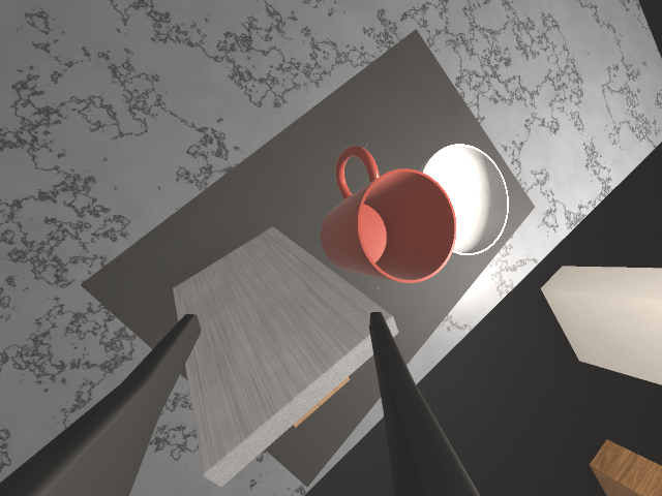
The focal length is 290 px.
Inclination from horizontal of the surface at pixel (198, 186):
0 degrees
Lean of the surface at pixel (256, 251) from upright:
25 degrees
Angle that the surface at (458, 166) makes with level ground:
41 degrees
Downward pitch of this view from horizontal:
71 degrees
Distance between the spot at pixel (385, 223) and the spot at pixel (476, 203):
157 millimeters
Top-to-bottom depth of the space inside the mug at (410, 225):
116 millimeters
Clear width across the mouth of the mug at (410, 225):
94 millimeters
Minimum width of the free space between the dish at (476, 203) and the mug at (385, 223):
30 millimeters
